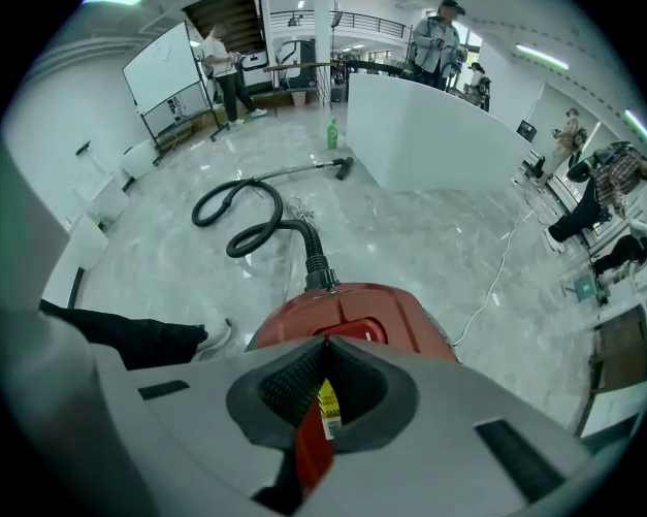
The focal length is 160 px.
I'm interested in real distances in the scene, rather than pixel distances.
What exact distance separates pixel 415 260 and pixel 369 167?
697 millimetres

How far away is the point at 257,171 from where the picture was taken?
40.20 inches

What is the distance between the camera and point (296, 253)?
67.7 cm

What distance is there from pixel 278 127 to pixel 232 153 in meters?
0.73

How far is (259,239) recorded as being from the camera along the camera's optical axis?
22.37 inches

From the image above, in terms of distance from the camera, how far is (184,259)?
0.67m

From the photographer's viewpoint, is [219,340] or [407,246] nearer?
[219,340]

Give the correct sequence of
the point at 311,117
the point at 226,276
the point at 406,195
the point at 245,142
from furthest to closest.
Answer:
the point at 311,117 > the point at 245,142 > the point at 406,195 > the point at 226,276

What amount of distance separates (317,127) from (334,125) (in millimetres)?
714

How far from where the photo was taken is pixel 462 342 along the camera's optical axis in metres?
0.44

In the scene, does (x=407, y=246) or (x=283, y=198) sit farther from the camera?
(x=283, y=198)

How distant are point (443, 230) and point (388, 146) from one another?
20.75 inches

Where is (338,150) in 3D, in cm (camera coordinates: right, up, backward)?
(12.6, 90.7, -114.9)

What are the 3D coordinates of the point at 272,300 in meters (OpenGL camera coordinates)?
(-0.195, -0.163, -0.577)

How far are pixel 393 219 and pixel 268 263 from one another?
63.8 cm

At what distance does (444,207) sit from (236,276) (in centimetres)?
118.2

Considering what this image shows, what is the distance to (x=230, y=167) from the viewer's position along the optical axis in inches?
43.02

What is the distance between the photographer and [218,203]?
86.7 cm

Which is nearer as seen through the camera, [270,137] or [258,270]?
[258,270]

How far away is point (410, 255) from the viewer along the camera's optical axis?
63.5 centimetres

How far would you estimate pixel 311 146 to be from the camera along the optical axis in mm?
1208

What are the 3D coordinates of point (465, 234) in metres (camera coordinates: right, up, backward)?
(0.794, 0.134, -0.684)

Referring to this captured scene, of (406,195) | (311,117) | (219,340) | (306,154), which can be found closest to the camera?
(219,340)
